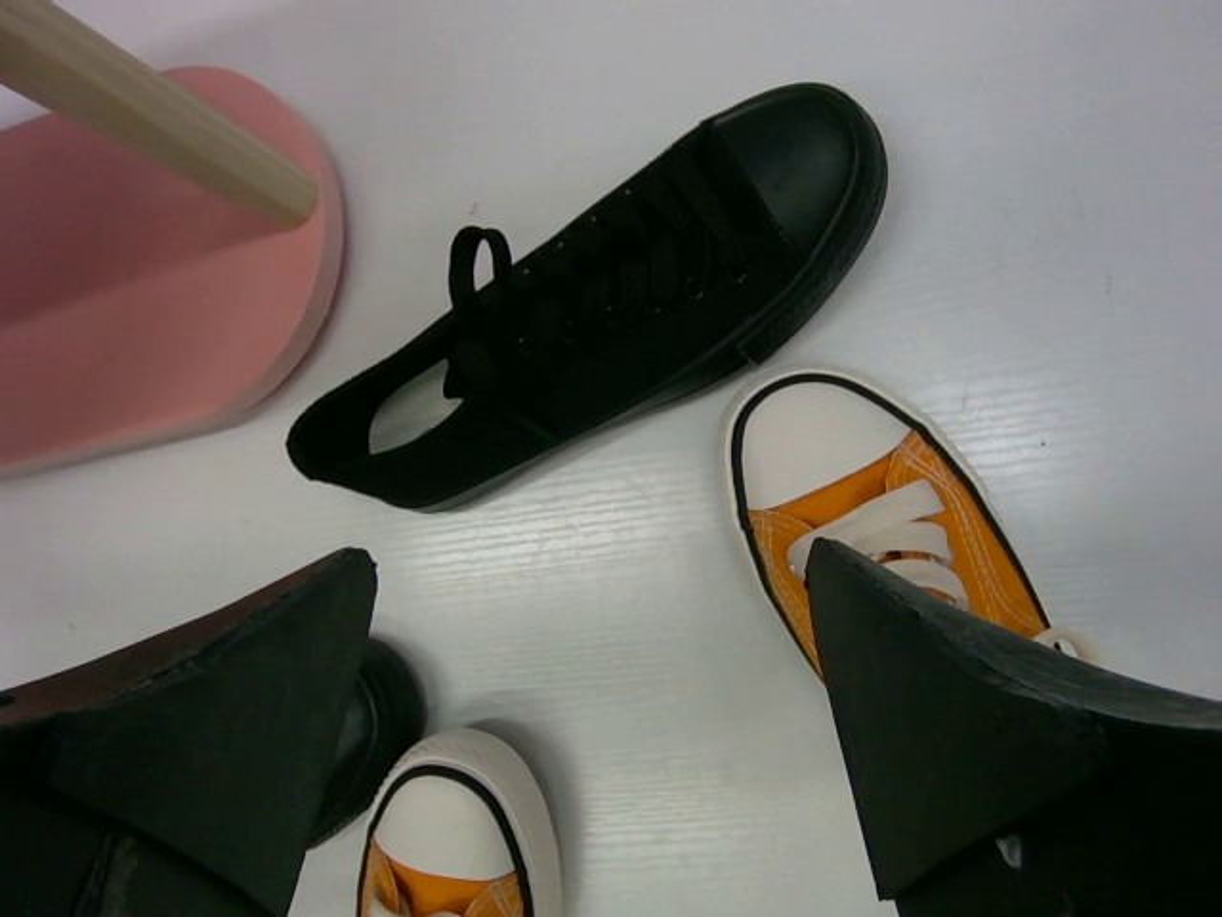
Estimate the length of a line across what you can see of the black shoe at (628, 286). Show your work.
Physical size ≈ 24.4 cm
Endpoints: (288, 447), (884, 167)
Size in pixels = √((884 - 288)² + (447 - 167)²) = 658 px
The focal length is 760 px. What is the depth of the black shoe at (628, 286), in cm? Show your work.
Depth = focal length × physical size / size in pixels = 760 × 24.4 / 658 = 28.2 cm
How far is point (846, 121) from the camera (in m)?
0.27
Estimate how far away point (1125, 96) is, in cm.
28.7
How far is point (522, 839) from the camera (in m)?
0.29
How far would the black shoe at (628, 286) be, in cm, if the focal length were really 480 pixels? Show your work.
Depth = focal length × physical size / size in pixels = 480 × 24.4 / 658 = 17.8 cm
